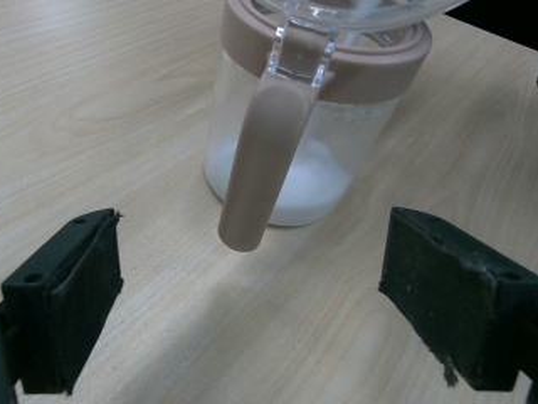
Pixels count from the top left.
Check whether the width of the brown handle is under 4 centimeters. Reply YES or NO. YES
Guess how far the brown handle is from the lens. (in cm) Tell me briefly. I'd estimate 10.1 centimeters.
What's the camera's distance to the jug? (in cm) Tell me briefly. Close to 10.0 centimeters.
